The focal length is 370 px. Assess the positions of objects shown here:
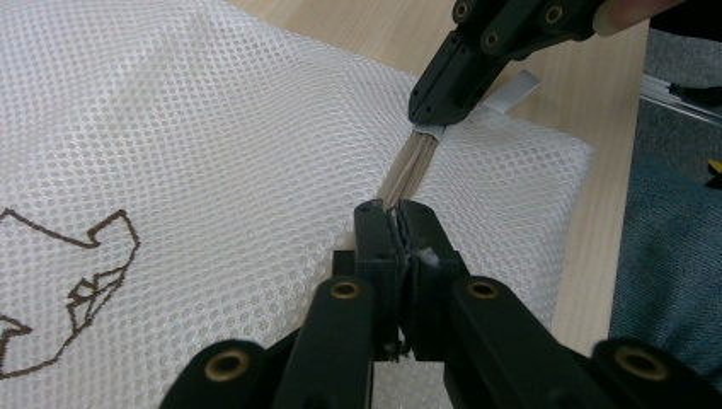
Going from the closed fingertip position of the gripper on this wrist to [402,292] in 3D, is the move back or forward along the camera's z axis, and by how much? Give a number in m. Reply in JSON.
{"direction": "back", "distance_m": 0.033}

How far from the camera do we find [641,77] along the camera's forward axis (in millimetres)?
204

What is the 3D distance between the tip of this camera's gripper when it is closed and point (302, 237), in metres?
0.039

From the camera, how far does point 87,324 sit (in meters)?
0.125

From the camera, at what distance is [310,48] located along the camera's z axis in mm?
183

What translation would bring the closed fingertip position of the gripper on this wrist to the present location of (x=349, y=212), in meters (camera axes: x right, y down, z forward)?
(-0.014, -0.003, 0.028)

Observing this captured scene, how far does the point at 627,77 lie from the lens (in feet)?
0.667

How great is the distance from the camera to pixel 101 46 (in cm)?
17.1

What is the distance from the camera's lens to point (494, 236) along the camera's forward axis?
143mm

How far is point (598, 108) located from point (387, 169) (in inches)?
4.92

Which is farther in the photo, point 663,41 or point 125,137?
point 663,41

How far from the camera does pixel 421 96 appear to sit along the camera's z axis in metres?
0.161

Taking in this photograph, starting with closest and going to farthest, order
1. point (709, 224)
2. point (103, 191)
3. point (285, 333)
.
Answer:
point (285, 333) < point (103, 191) < point (709, 224)

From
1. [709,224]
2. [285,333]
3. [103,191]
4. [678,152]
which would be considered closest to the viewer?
[285,333]

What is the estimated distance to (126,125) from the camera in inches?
6.19

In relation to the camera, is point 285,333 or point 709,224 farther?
point 709,224

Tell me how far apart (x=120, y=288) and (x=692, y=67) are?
1.476 m

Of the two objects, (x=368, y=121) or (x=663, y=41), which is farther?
(x=663, y=41)

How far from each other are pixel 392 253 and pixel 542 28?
0.097 meters

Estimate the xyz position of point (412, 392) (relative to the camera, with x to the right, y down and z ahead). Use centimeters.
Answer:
(1.4, 5.0, 9.7)

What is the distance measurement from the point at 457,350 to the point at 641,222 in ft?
0.664

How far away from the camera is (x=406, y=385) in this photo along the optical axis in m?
0.098

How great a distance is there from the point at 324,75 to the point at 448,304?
138 millimetres

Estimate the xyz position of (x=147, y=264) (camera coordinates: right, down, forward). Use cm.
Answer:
(-7.9, 2.3, 13.6)

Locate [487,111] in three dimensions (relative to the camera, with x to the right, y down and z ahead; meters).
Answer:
(0.061, -0.044, 0.175)

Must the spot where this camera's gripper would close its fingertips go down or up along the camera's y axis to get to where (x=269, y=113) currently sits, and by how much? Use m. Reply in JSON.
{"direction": "up", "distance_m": 0.048}

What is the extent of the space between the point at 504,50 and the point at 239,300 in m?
0.129
